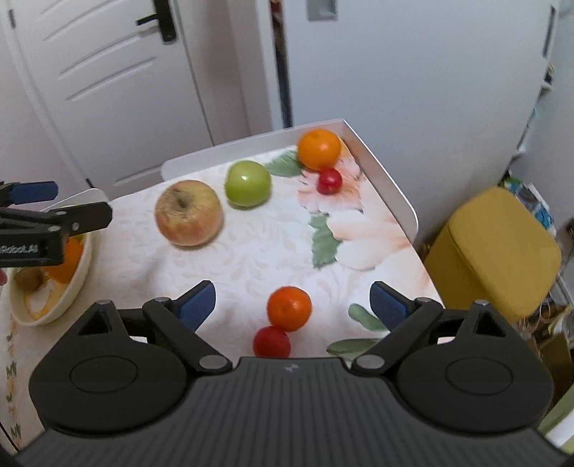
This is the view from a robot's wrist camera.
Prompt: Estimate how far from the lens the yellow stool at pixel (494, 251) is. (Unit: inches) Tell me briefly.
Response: Maybe 23.2 inches.

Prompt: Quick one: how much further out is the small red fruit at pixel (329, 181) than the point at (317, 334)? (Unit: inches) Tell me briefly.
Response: Something like 3.5 inches.

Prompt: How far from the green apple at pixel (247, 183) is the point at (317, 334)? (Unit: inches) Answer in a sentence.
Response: It's about 6.7 inches.

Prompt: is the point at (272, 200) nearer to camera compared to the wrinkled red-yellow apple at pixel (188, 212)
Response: nope

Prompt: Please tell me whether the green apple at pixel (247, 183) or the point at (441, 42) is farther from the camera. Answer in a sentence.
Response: The point at (441, 42) is deeper.

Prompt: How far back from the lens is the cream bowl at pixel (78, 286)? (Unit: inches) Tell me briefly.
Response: Looks like 9.3 inches.

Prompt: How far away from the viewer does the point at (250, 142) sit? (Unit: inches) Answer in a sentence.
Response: I'd say 13.8 inches.

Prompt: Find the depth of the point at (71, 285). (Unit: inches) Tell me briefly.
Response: Depth: 8.7 inches.

